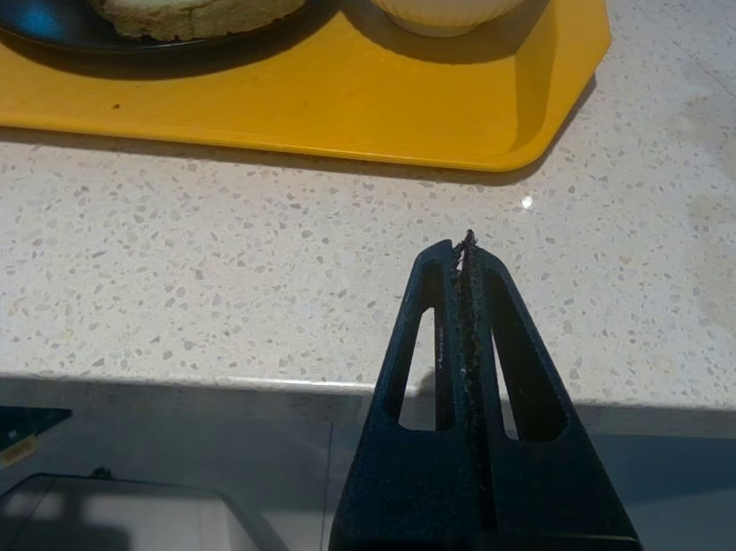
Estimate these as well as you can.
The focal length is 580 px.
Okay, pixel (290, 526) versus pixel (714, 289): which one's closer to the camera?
pixel (714, 289)

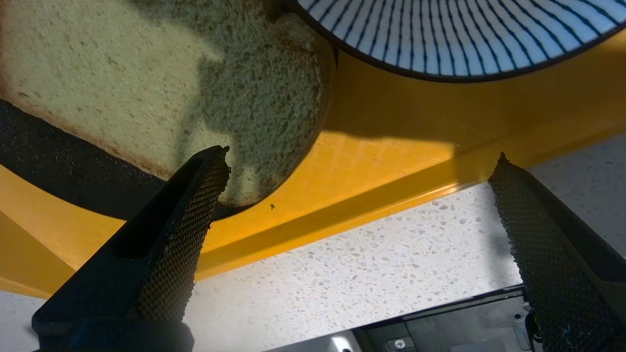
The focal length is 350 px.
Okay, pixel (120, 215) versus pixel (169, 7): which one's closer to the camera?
pixel (169, 7)

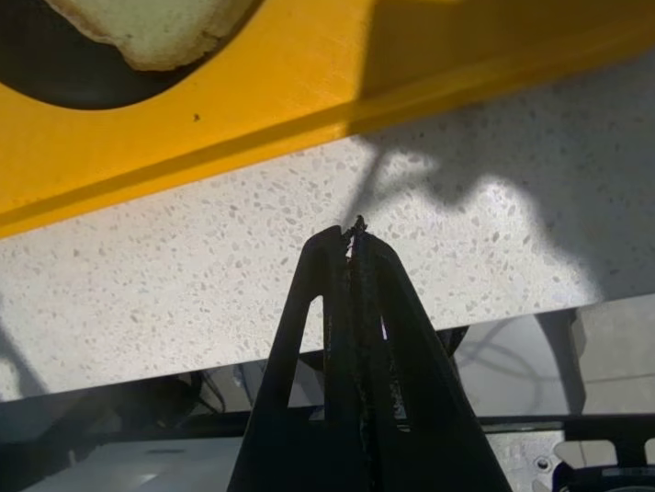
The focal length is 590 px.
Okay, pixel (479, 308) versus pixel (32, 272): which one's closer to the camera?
pixel (479, 308)

